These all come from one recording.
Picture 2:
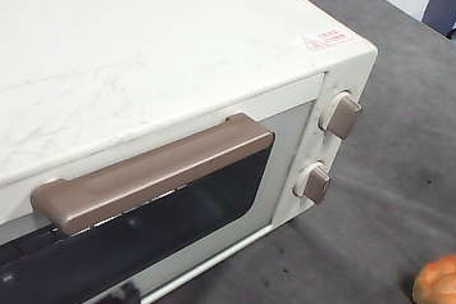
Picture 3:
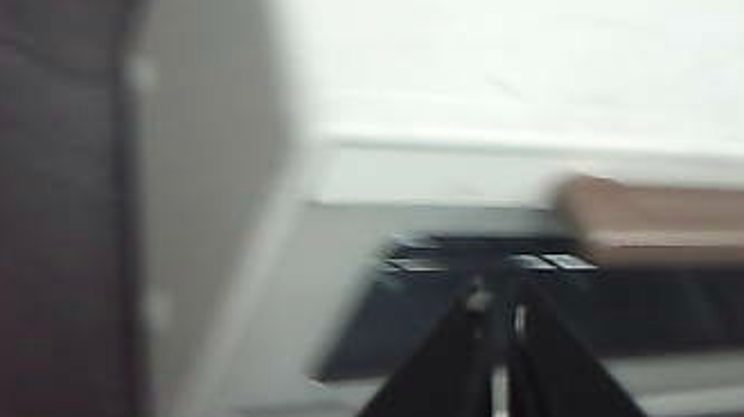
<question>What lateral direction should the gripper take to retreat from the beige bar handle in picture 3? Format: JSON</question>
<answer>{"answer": "left"}</answer>
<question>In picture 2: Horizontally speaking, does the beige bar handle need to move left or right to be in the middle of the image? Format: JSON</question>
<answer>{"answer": "right"}</answer>
